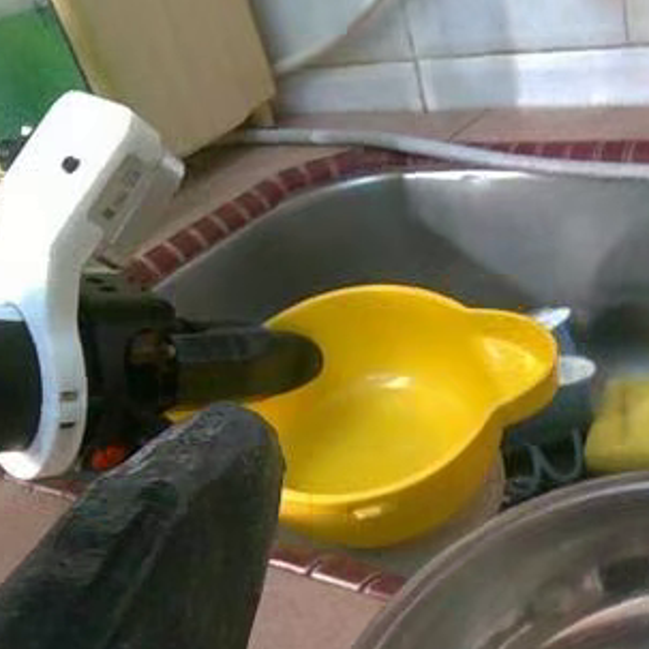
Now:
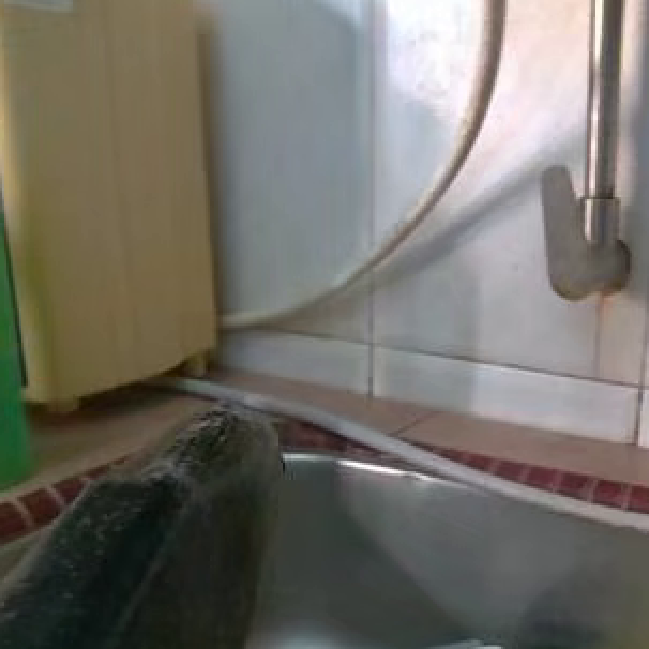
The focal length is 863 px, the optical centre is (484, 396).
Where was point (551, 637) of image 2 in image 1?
[618, 294]
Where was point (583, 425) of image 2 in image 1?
[624, 94]
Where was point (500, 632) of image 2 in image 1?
[572, 299]
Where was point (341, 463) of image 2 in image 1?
[406, 177]
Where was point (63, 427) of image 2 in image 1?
hidden
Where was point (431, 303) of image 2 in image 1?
[460, 3]
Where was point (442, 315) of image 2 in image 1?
[472, 14]
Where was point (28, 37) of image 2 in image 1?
out of view
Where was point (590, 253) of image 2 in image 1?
out of view
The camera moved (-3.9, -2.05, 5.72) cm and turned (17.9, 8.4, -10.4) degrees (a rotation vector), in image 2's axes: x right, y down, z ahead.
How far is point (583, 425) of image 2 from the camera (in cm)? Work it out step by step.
Same point in image 1: (624, 94)
Lens distortion: small
Corrected for the turn = (624, 94) rotated by (-17.9, -8.4, 10.4) degrees = (517, 393)
Shift in x = 517 - 583 = -66 px
Pixels from centre = 517 - 484 = 33 px
Depth = (focal length × move right - pixels from centre × move ahead) / shift = (863 × (-3.9) - 33 × 5.72) / (-66) = (-3365.7 - 188.76) / (-66) = -3554.46 / (-66) = 53.9 cm
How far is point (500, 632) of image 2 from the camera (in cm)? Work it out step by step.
Same point in image 1: (572, 299)
Lens distortion: small
Corrected for the turn = (572, 299) rotated by (-17.9, -8.4, 10.4) degrees = (437, 576)
Shift in x = 437 - 500 = -63 px
Pixels from centre = 437 - 484 = -47 px
Depth = (focal length × move right - pixels from centre × move ahead) / shift = (863 × (-3.9) - (-47) × 5.72) / (-63) = (-3365.7 - (-268.84)) / (-63) = -3096.86 / (-63) = 49.2 cm
